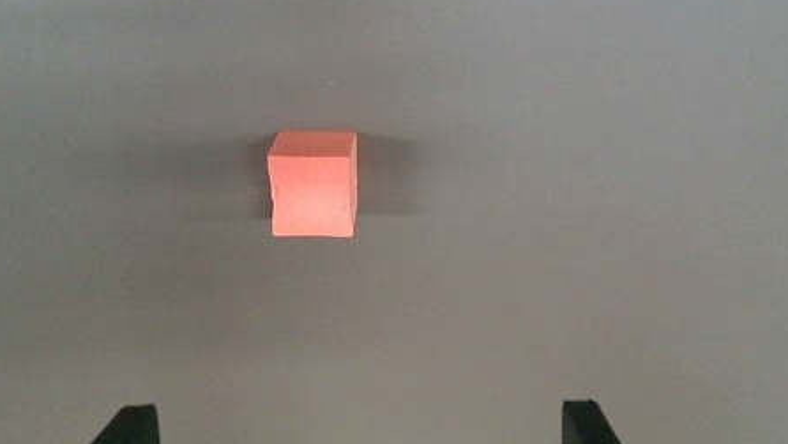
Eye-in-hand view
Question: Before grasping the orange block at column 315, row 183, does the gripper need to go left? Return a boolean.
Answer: true

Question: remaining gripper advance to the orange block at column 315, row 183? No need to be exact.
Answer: 0.32 m

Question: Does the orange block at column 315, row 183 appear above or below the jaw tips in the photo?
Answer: above

